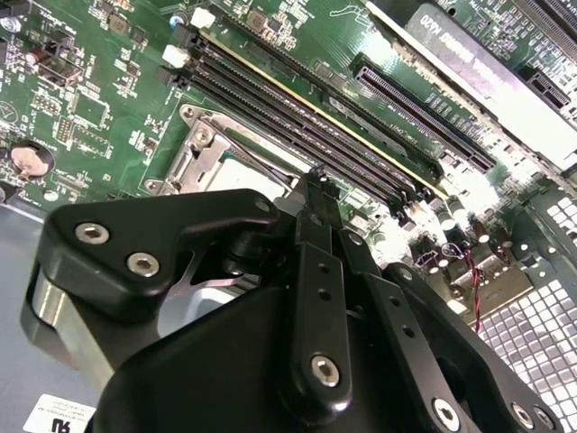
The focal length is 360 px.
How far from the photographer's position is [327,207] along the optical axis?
0.140m

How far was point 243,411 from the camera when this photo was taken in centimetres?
5.9

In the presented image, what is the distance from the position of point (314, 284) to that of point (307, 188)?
6.6 cm

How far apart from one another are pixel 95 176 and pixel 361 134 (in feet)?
0.528

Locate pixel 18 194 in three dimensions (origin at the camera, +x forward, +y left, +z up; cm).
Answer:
(22.9, 17.4, 1.3)

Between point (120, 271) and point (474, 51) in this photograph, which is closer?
point (120, 271)

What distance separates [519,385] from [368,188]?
0.436 feet

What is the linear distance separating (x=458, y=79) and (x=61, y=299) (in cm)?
11.5

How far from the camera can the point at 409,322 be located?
87 millimetres

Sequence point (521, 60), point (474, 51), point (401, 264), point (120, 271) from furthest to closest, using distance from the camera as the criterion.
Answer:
1. point (521, 60)
2. point (401, 264)
3. point (474, 51)
4. point (120, 271)

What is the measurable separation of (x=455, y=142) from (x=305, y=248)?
122mm

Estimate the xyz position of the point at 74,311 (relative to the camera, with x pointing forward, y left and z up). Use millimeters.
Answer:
(70, 42, -19)

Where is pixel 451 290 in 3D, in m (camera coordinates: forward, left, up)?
(0.230, -0.106, -0.049)

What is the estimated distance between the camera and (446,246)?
23.2 cm

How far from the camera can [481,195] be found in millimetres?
209

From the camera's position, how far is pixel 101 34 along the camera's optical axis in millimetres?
166

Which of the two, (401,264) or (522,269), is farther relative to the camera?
(522,269)

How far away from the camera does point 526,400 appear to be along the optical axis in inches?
3.21

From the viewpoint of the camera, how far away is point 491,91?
0.104 metres

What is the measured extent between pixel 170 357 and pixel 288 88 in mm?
114

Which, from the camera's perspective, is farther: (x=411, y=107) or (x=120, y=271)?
(x=411, y=107)

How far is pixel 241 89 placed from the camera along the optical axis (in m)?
0.173

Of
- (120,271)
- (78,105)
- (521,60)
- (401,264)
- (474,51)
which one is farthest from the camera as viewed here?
(78,105)
